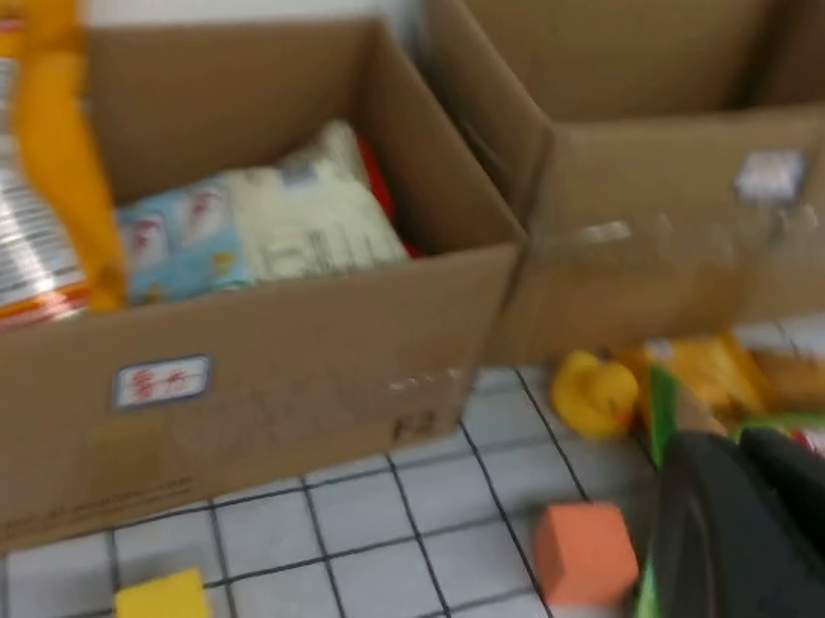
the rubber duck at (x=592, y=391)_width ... 4.7 cm
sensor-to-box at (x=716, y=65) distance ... 64.9 cm
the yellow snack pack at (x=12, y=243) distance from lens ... 37.3 cm
